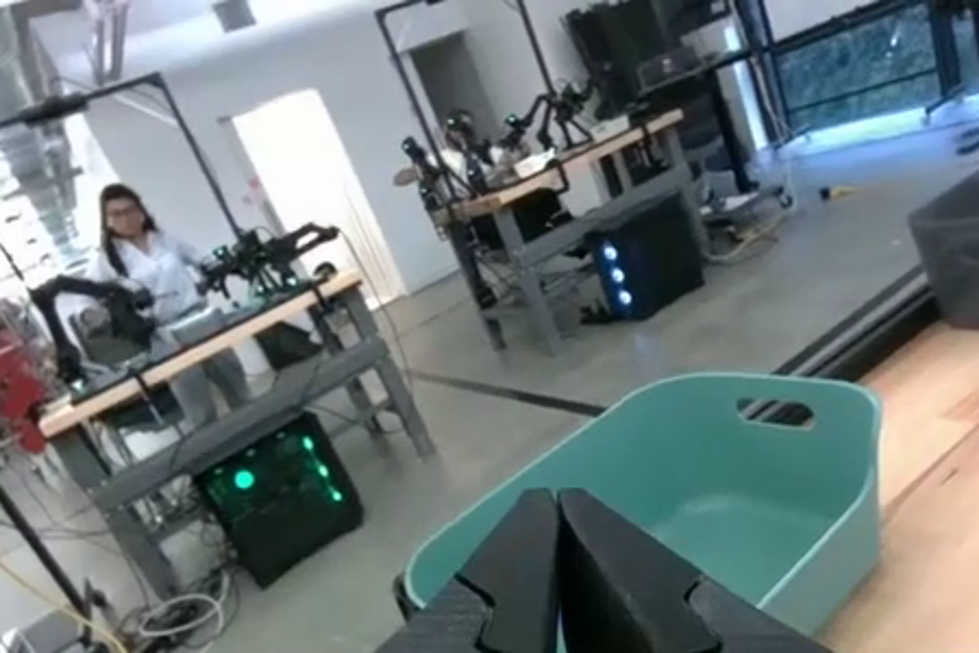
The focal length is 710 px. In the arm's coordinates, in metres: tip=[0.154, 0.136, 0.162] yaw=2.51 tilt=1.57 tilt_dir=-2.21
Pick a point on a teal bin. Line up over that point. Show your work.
Teal bin: at (751, 490)
Spot straight below the gripper: below the picture
Gap right in the picture ≈ 0.082 m
Gap up in the picture ≈ 0.259 m
Picture right, in the arm's axes = (cos(yaw), sin(yaw)) = (cos(2.51), sin(2.51)) = (-0.807, 0.590)
Picture up, in the arm's axes = (-sin(yaw), cos(yaw)) = (-0.590, -0.807)
Move = gap right · picture right + gap up · picture up = 0.082 · (-0.807, 0.590) + 0.259 · (-0.590, -0.807) = (-0.219, -0.161) m
New position = tip + move = (0.154, 0.136) + (-0.219, -0.161) = (-0.065, -0.025) m
Length of the move = √((-0.219)² + (-0.161)²) = 0.272 m
Lined up before the move (within 0.02 m)? 0.272 ≥ 0.02, so no
